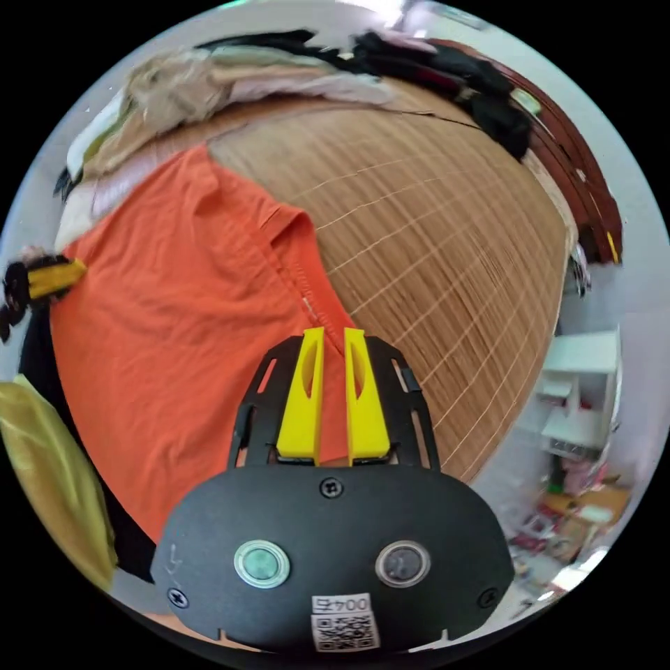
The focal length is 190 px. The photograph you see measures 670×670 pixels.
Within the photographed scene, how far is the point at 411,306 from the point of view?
229 millimetres

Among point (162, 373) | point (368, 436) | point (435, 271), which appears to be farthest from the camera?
point (435, 271)

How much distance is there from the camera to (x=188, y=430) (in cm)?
15.7

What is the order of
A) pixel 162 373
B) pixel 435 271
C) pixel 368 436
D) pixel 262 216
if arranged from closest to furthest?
1. pixel 368 436
2. pixel 162 373
3. pixel 262 216
4. pixel 435 271

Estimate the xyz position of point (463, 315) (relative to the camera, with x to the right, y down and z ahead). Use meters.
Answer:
(0.186, -0.035, 0.247)

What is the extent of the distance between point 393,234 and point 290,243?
0.135 meters

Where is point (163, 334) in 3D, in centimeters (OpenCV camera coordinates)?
(-18.2, -0.5, 15.7)

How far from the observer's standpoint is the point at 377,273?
22.2 centimetres

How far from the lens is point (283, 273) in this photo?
0.194 metres

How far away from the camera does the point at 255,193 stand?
18.5cm

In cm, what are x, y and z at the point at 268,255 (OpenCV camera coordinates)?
(-7.2, -8.9, 18.9)

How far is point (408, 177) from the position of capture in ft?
0.799

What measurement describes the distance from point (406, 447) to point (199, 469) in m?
0.224

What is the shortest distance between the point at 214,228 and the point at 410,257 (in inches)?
9.48

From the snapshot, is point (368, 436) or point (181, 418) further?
point (181, 418)

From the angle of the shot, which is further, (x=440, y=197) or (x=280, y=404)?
(x=440, y=197)

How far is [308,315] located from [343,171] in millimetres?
222

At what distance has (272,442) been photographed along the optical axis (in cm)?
6.0

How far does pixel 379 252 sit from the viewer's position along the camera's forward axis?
22.4 centimetres

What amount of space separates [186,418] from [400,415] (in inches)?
8.23

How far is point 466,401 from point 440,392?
57mm

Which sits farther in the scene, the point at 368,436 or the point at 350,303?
the point at 350,303

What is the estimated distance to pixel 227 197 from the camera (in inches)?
6.98
